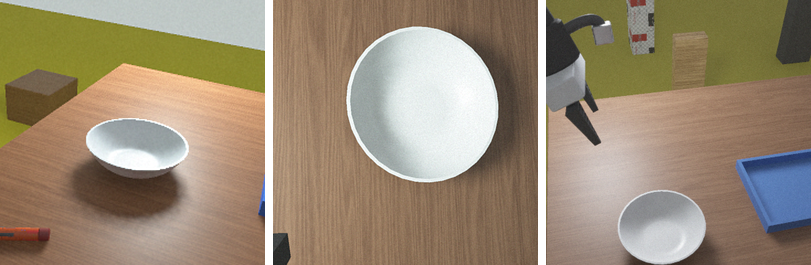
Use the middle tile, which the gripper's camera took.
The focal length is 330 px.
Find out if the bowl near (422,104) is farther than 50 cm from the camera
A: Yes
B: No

B

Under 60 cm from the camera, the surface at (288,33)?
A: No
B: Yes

B

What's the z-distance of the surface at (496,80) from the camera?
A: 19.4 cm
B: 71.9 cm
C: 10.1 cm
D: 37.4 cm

D

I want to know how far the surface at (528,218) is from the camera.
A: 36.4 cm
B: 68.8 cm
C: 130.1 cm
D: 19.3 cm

A

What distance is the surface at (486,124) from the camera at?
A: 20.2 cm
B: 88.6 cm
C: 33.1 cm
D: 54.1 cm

C

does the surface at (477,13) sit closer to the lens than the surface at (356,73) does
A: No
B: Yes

A

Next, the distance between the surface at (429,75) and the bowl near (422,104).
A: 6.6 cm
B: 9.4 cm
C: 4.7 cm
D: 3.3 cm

D

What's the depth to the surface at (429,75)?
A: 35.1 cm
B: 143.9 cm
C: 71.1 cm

A

